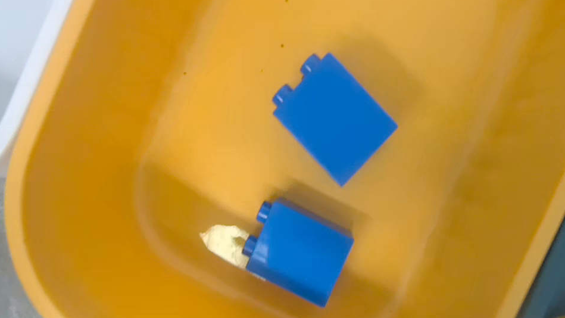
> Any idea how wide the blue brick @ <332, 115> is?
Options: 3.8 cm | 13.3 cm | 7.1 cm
3.8 cm
